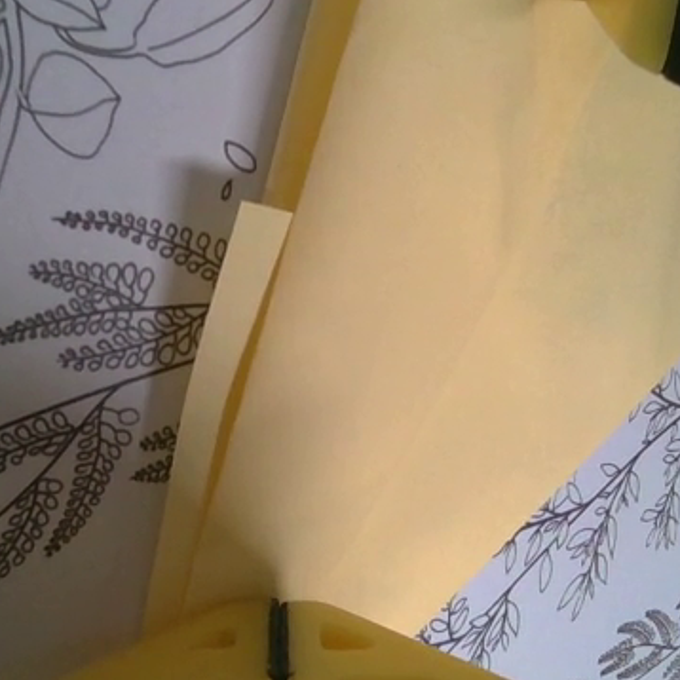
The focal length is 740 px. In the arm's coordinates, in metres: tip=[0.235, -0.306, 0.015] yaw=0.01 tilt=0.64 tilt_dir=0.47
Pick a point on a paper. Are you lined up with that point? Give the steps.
Paper: at (485, 346)
Spot straight below the gripper: (267, 628)
Offset right in the picture ≈ 0.037 m
Offset up in the picture ≈ 0.034 m
Picture right, in the arm's axes = (cos(yaw), sin(yaw)) = (cos(0.01), sin(0.01)) = (1.000, 0.010)
Picture up, in the arm's axes = (-sin(yaw), cos(yaw)) = (-0.010, 1.000)
Move = offset right × picture right + offset up × picture up = 0.037 × (1.000, 0.010) + 0.034 × (-0.010, 1.000) = (0.037, 0.034) m
Target = tip + move = (0.235, -0.306) + (0.037, 0.034) = (0.272, -0.272) m
Distance to move = √(0.037² + 0.034²) = 0.050 m
Lined up (within 0.02 m)? 0.050 ≥ 0.02, so no
